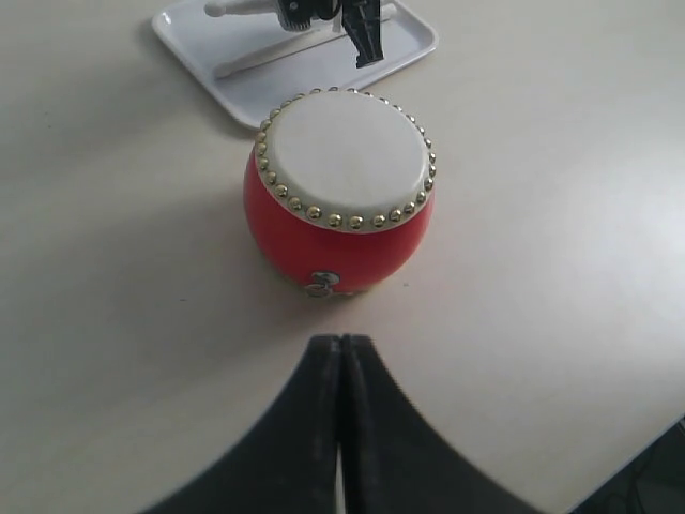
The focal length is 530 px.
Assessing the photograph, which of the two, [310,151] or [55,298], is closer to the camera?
[310,151]

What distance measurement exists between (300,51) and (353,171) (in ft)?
0.915

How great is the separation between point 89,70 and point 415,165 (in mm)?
342

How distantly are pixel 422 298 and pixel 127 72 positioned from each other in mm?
345

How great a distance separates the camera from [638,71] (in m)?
0.611

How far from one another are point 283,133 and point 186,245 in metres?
0.135

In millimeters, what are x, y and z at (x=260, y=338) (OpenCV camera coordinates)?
(-57, 75, 377)

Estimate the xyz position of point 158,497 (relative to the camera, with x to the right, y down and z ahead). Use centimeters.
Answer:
(-10.8, 15.7, 31.7)

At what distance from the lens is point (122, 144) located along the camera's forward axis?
0.453 metres

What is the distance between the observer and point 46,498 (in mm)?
308

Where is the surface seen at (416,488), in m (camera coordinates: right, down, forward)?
(0.009, 0.030, 0.063)

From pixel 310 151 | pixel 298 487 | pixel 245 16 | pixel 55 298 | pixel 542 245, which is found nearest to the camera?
pixel 298 487

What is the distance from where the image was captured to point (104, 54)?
0.510 m

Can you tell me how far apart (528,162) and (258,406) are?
1.105 feet

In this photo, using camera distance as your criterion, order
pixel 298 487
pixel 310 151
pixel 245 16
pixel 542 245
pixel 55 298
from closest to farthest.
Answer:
1. pixel 298 487
2. pixel 310 151
3. pixel 55 298
4. pixel 542 245
5. pixel 245 16

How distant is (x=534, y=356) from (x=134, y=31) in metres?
0.479

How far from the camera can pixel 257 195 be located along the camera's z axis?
334 mm

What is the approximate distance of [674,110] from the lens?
1.905 feet

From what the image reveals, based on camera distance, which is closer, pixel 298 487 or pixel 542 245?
pixel 298 487

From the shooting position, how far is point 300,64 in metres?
0.540

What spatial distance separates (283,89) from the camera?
1.694ft

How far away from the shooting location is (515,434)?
365 mm

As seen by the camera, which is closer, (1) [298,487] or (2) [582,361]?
(1) [298,487]
